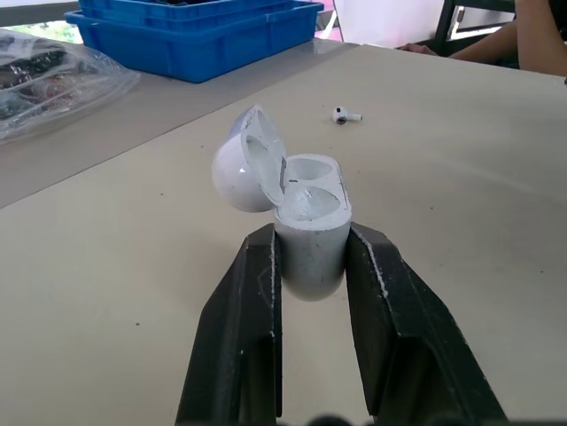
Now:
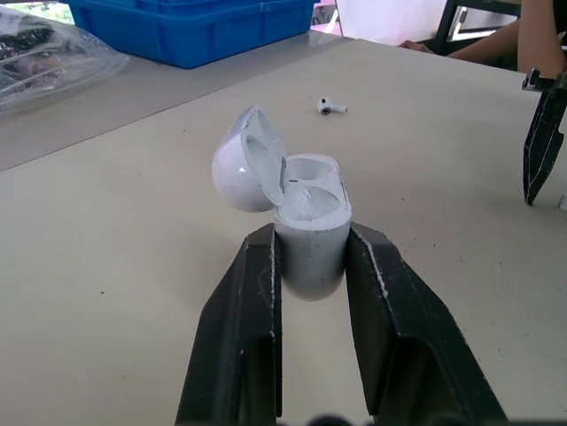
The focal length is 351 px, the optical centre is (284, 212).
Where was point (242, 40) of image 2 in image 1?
[249, 51]
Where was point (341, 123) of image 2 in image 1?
[356, 132]
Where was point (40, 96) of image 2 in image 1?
[56, 118]
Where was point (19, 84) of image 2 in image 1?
[37, 108]
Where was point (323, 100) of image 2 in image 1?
[338, 110]
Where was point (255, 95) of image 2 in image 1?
[268, 107]
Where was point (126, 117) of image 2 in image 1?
[143, 135]
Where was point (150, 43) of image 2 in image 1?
[159, 59]
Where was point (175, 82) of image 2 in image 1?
[188, 98]
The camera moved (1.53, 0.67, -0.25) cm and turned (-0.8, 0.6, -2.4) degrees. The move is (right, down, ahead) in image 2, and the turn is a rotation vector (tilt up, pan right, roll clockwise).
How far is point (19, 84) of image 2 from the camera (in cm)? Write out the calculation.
In image 1: (37, 108)
Lens distortion: small
With the camera's turn undone = (37, 108) rotated by (0.8, -0.6, 2.4) degrees = (35, 91)
Disparity in x = 35 - 19 = 16 px
Pixels from centre = 35 - 284 = -249 px
Depth = (focal length * move right - pixels from centre * move ahead) / disparity = (351 * 1.53 - (-249) * (-0.25)) / 16 = (537.03 - 62.25) / 16 = 474.78 / 16 = 29.7 cm
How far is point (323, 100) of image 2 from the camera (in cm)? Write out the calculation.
In image 1: (338, 110)
Lens distortion: small
With the camera's turn undone = (338, 110) rotated by (0.8, -0.6, 2.4) degrees = (339, 107)
Disparity in x = 339 - 323 = 16 px
Pixels from centre = 339 - 284 = 55 px
Depth = (focal length * move right - pixels from centre * move ahead) / disparity = (351 * 1.53 - 55 * (-0.25)) / 16 = (537.03 - (-13.75)) / 16 = 550.78 / 16 = 34.4 cm
